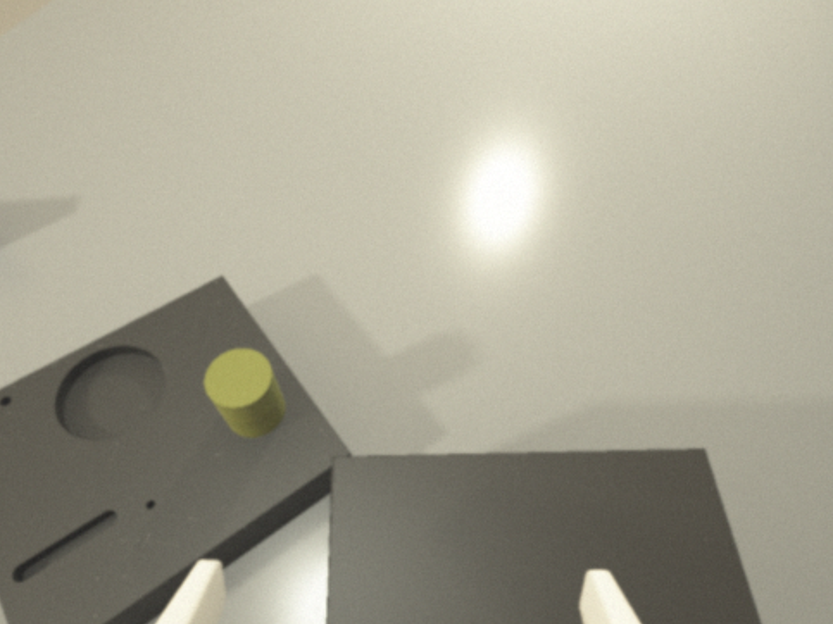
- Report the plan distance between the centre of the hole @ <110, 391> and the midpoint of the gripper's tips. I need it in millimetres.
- around 171 mm
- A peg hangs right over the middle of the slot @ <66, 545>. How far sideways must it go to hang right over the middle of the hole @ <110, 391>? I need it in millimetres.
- around 71 mm
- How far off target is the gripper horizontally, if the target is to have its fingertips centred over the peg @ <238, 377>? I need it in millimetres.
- around 112 mm
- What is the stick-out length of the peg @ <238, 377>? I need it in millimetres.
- around 36 mm
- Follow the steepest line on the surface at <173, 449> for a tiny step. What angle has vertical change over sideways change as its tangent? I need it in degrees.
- around 0°
